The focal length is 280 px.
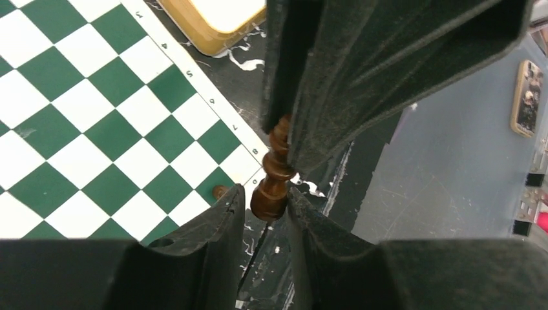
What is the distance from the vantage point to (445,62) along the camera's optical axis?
88 millimetres

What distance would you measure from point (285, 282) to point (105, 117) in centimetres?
27.4

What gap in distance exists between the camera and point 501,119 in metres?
0.542

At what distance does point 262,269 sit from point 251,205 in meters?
0.230

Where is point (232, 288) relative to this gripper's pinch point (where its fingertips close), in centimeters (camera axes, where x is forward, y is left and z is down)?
(-5.2, 1.0, 2.8)

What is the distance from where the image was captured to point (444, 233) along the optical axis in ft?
1.545

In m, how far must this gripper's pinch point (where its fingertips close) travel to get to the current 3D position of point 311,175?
0.221

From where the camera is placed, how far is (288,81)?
97 millimetres

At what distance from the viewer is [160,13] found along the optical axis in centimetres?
28.5

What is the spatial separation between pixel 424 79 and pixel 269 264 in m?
0.296

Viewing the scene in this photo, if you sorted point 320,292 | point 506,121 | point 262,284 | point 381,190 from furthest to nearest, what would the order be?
point 506,121
point 381,190
point 262,284
point 320,292

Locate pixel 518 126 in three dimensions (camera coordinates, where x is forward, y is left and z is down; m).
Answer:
(0.549, -0.497, -0.061)

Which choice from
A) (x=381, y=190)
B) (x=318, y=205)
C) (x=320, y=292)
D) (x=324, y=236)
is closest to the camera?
(x=320, y=292)

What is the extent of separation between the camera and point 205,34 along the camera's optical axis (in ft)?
0.879

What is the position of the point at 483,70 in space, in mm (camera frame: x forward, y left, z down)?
(518, -402, -164)

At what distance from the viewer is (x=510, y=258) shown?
32 mm

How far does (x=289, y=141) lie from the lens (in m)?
0.099

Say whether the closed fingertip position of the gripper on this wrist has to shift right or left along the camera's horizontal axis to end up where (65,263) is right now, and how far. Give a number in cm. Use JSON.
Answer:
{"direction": "left", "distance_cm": 2.1}

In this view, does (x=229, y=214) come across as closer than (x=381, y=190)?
Yes

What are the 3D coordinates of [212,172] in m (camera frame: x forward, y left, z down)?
(0.306, 0.062, 0.016)

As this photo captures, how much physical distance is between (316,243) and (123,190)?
25.1 centimetres

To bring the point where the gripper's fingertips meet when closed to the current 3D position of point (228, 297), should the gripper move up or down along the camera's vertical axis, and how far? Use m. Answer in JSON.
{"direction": "down", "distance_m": 0.027}

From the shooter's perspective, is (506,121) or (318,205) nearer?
(318,205)

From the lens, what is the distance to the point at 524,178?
0.580 metres

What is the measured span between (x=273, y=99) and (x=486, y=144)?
589mm

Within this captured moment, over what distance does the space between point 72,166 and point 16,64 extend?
0.097 metres
